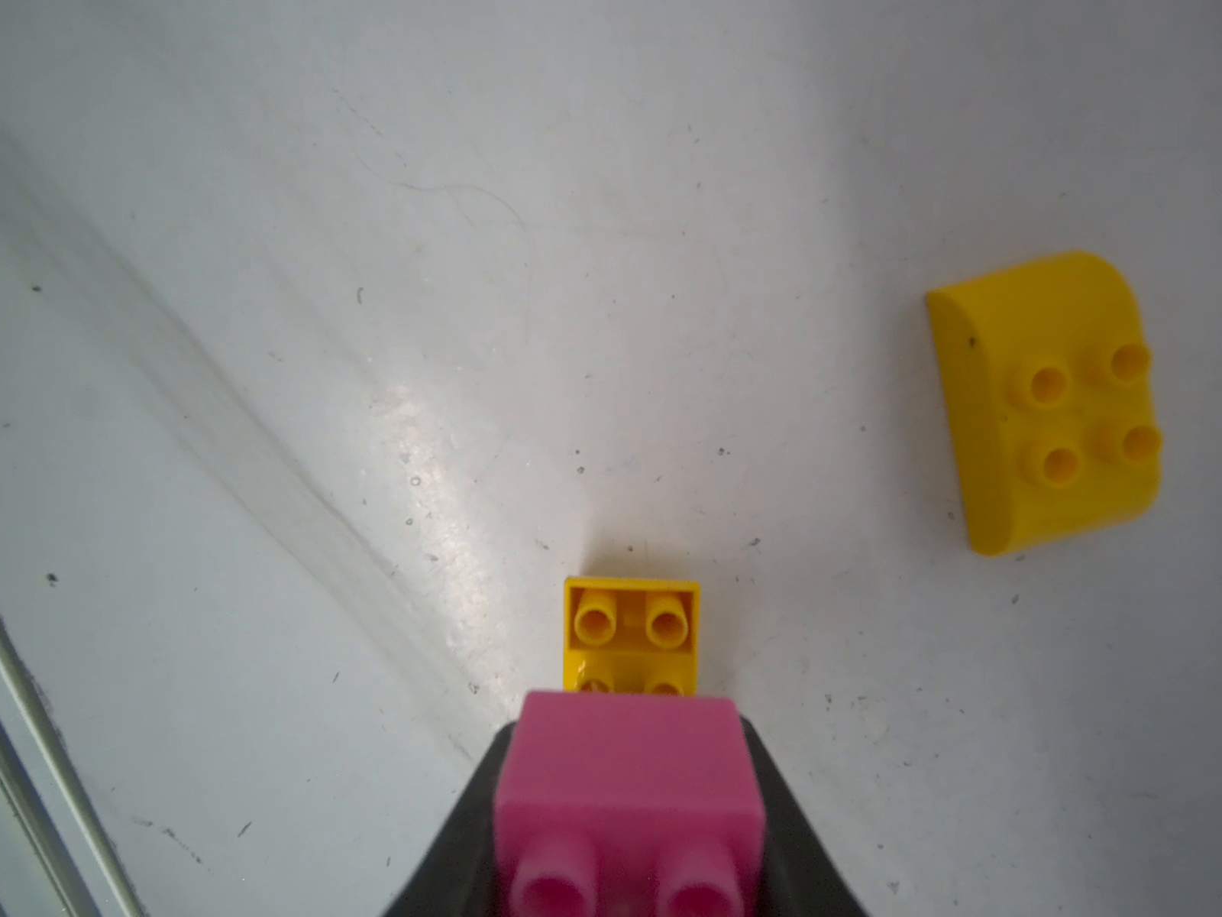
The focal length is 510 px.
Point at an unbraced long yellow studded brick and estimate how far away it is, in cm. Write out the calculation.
Pixel: (632, 626)
Edges: (564, 634), (699, 638)
Size in the image = √((699 - 564)² + (638 - 634)²) = 135 px
True size ≈ 3.2 cm
Depth = focal length × true size / size in the image = 510 × 3.2 / 135 = 12.1 cm
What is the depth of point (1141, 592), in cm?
13.4
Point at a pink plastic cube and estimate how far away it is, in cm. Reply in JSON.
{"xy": [623, 754], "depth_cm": 6.9}
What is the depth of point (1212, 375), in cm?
12.6
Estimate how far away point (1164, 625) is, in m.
0.135
